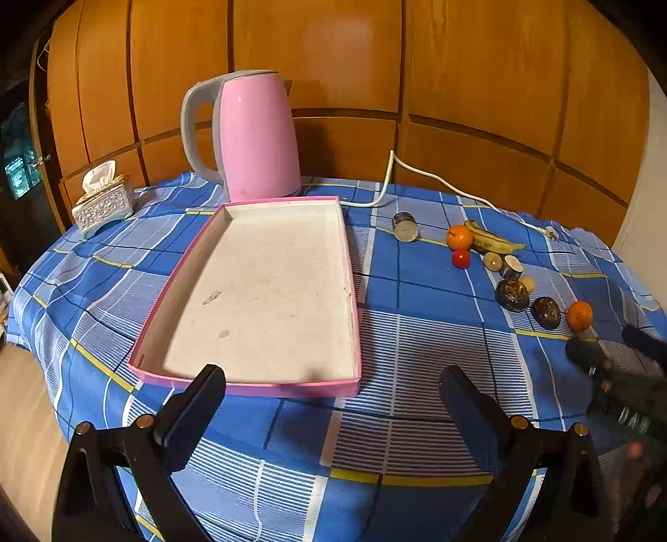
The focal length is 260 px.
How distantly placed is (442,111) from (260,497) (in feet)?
2.088

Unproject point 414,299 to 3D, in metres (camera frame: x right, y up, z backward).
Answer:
(0.086, -0.009, -0.260)

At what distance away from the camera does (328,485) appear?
0.428 ft

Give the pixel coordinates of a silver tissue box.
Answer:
(104, 207)

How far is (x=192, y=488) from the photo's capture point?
119mm

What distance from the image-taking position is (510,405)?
0.533ft

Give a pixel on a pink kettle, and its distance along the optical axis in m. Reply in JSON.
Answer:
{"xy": [254, 138], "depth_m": 0.333}

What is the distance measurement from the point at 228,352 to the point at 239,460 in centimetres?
9.5

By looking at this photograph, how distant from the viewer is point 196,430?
7.3cm

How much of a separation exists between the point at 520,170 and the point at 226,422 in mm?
689

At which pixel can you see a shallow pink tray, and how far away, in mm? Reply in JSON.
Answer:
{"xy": [350, 292], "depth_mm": 227}

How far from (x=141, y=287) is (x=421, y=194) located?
1.707 feet

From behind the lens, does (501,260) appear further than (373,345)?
Yes

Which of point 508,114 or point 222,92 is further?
point 508,114

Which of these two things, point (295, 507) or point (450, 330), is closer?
point (295, 507)

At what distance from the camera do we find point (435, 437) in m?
0.151

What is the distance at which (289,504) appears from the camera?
121mm

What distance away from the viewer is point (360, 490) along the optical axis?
5.01 inches

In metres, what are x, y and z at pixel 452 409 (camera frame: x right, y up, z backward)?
(0.049, -0.048, -0.088)

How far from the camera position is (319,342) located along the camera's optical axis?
0.215m
